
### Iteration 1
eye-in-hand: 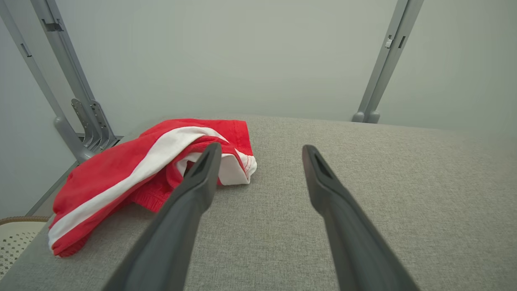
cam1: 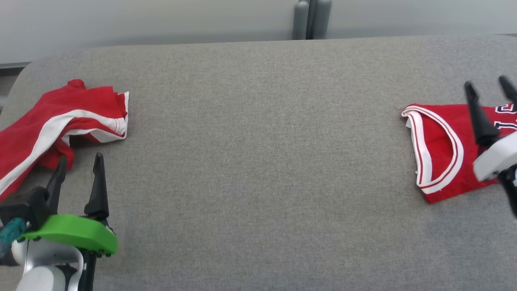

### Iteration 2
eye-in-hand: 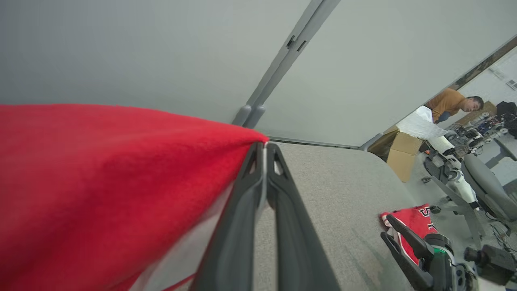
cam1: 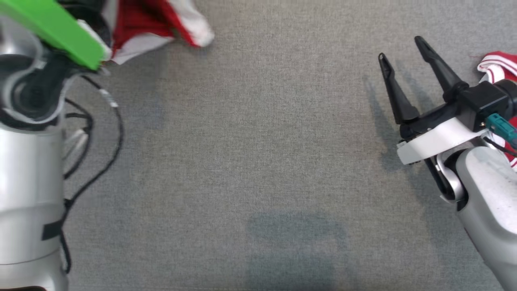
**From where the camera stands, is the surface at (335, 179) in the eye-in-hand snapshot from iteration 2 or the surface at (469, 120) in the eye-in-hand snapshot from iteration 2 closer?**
The surface at (335, 179) in the eye-in-hand snapshot from iteration 2.

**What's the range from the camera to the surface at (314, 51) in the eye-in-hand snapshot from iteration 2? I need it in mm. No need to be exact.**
516 mm.


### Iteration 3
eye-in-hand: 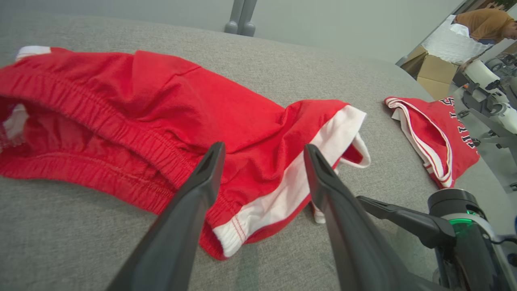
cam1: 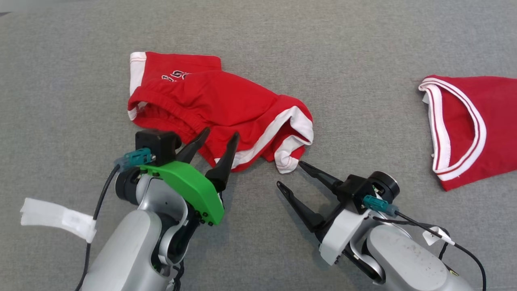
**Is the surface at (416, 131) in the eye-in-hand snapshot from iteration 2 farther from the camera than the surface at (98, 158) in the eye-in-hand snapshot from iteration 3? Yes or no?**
Yes.

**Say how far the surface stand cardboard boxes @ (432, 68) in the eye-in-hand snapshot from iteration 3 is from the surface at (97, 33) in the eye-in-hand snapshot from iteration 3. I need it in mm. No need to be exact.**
1392 mm.

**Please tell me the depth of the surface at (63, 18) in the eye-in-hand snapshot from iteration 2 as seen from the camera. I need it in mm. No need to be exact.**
285 mm.

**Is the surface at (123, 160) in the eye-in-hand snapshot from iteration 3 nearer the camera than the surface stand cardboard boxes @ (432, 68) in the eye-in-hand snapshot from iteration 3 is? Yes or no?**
Yes.

